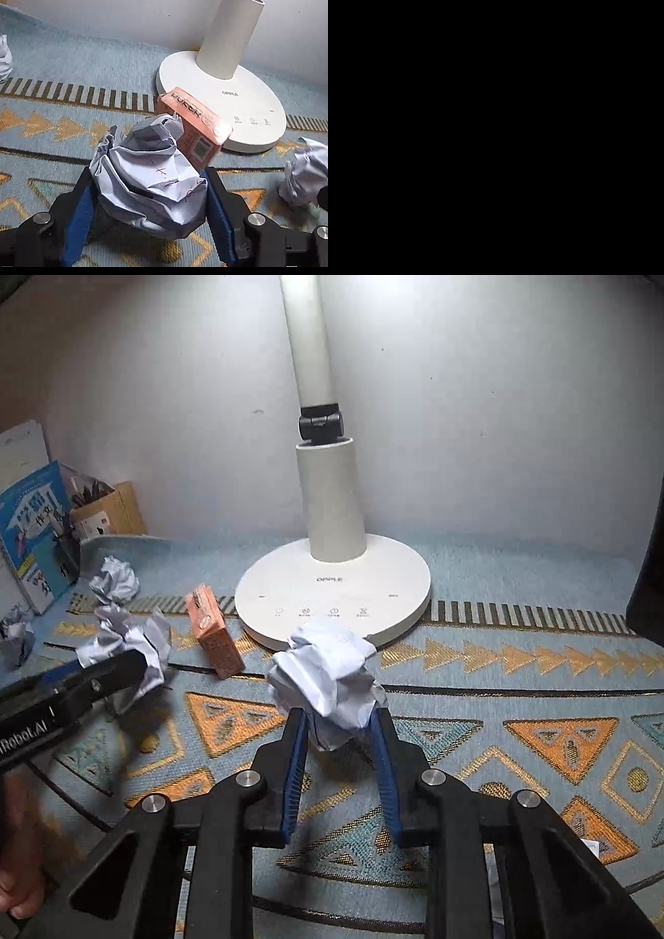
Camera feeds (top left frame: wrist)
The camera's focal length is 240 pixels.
[INFO] the orange card box located at (192, 128) camera depth: 6.4 inches
[INFO] measured depth of the spot at (7, 16): 7.5 inches
[INFO] nearest pick (the large crumpled paper ball located at (150, 182), the white desk lamp located at (223, 99)): The large crumpled paper ball
[INFO] distance the orange card box located at (192, 128) to the large crumpled paper ball located at (150, 182): 2.8 inches
[INFO] the spot at (150, 96) distance from viewpoint: 9.2 inches
[INFO] the white desk lamp located at (223, 99) distance from the spot at (150, 96): 2.9 inches
[INFO] proximity winner the spot at (0, 151) vs the spot at (15, 69): The spot at (0, 151)
[INFO] the spot at (145, 106) distance from viewpoint: 8.6 inches
